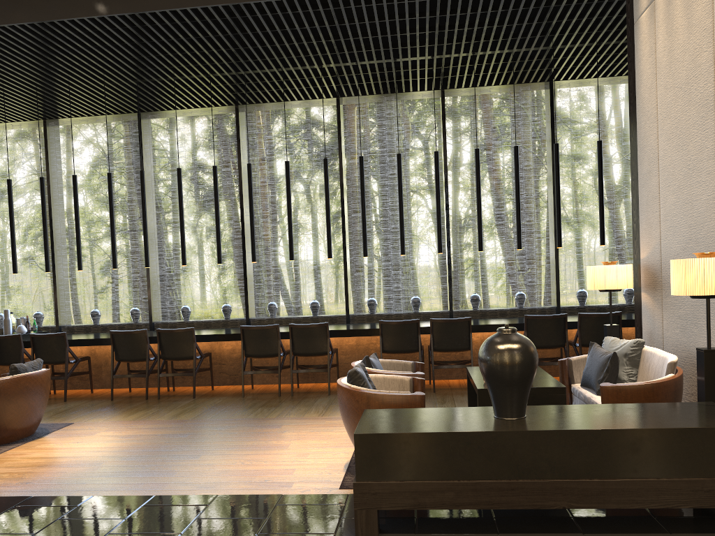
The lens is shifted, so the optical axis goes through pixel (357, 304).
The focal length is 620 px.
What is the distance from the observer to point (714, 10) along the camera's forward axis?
390 centimetres

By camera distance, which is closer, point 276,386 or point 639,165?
point 639,165

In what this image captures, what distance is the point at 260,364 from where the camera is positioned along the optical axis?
7959mm

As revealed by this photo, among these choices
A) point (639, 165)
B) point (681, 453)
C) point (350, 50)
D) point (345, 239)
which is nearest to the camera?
point (681, 453)

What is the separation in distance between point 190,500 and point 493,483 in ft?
5.98

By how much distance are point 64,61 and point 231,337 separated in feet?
12.1

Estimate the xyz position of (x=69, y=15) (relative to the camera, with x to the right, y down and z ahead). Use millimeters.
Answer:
(-2774, -2791, 5954)

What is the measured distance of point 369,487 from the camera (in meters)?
3.04

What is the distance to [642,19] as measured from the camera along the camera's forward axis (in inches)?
202

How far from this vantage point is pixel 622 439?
293 cm

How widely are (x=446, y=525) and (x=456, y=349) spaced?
3926mm

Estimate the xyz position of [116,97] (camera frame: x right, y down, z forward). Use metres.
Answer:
(-3.29, -2.84, 8.46)

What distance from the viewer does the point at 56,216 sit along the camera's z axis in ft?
31.1

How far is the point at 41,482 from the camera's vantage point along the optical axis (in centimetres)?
421

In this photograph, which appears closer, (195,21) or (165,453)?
(165,453)

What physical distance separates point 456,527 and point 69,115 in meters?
8.80

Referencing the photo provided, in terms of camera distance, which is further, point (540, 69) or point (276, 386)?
point (540, 69)

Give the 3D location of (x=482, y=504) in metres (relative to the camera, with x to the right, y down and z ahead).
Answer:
(0.60, 0.97, 2.99)

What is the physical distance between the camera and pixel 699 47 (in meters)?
4.13

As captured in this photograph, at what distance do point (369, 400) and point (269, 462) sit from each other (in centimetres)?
105

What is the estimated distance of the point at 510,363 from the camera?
3121 millimetres

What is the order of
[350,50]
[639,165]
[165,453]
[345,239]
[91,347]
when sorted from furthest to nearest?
[345,239]
[91,347]
[350,50]
[639,165]
[165,453]

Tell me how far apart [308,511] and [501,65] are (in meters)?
7.16
